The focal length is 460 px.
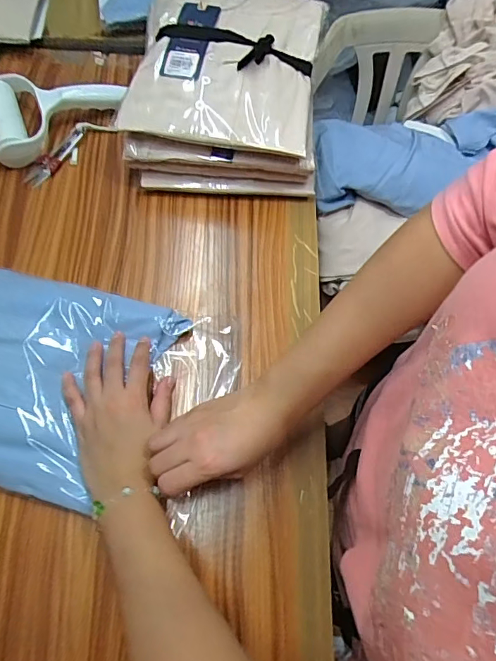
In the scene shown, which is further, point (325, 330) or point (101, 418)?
point (101, 418)

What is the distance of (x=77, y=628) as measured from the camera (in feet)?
1.26

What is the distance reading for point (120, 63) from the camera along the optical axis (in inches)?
25.22

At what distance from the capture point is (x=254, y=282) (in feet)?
1.70

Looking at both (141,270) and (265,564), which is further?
(141,270)

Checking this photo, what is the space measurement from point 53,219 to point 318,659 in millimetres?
517

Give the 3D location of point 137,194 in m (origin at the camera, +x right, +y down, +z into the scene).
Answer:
(-0.132, -0.163, 0.553)

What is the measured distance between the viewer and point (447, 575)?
17.5cm

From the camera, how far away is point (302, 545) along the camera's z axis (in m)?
0.42

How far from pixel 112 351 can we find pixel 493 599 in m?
0.36

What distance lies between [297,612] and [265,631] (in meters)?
0.03

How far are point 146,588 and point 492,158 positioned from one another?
1.202 feet

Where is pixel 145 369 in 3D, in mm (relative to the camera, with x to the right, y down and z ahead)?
(-97, 37, 434)

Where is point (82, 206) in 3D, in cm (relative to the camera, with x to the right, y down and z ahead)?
(-19.8, -14.9, 55.1)

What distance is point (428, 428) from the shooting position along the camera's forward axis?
0.23 metres

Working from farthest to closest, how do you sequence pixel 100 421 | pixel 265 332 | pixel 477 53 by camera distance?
pixel 477 53
pixel 265 332
pixel 100 421

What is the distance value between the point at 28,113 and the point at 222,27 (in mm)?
267

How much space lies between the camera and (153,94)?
505 mm

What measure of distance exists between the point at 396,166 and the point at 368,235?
0.412ft

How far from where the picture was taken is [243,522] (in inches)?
16.55

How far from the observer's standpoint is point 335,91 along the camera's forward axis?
1.47m

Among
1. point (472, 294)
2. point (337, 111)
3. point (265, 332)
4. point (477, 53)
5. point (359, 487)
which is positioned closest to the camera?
point (472, 294)

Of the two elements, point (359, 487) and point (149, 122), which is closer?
point (359, 487)
